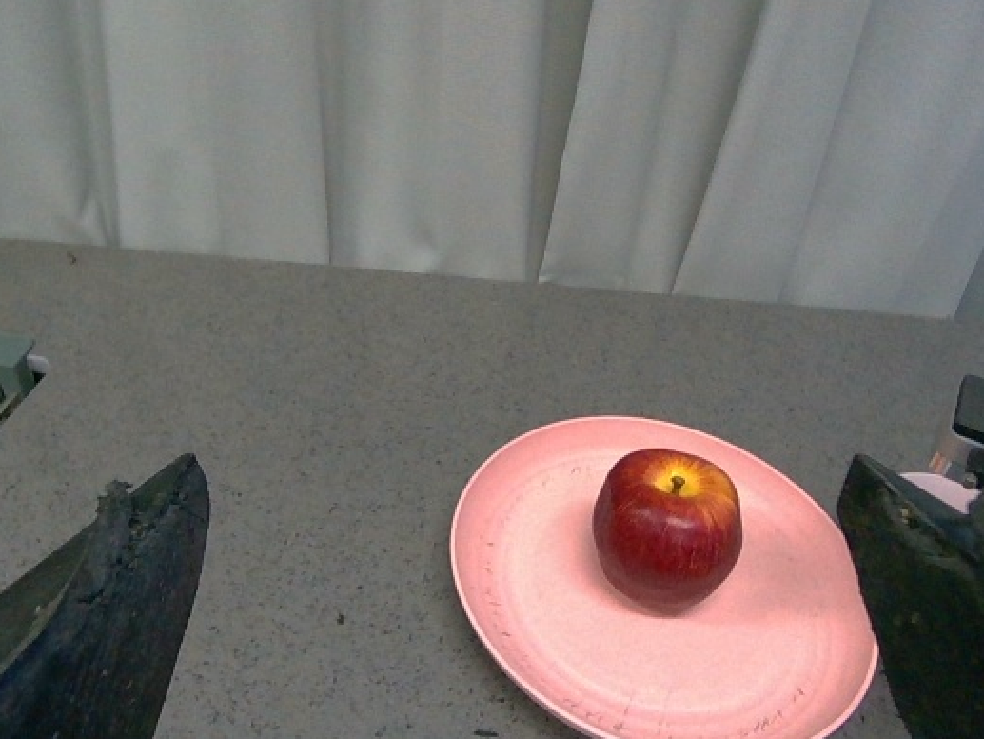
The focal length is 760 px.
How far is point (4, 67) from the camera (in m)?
0.654
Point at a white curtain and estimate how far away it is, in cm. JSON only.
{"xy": [410, 61], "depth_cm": 62.5}
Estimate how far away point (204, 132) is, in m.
0.672
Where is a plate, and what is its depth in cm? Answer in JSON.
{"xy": [543, 637], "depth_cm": 39.4}
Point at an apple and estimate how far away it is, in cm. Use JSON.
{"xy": [667, 526], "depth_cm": 37.4}
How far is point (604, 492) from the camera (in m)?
0.408
